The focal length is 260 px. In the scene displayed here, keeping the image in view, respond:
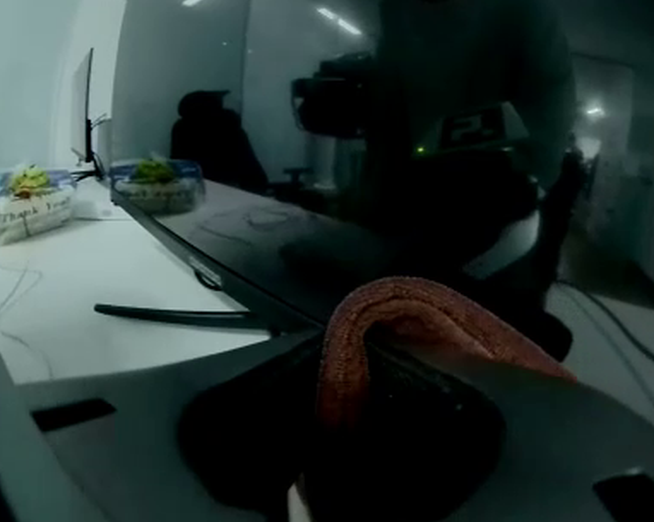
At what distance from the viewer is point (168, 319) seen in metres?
0.282

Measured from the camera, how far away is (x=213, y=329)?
0.284 m

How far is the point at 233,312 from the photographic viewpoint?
0.308 meters

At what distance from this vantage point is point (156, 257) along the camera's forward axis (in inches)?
16.17

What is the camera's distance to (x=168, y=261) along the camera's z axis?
410mm

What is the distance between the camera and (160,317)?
28.1cm
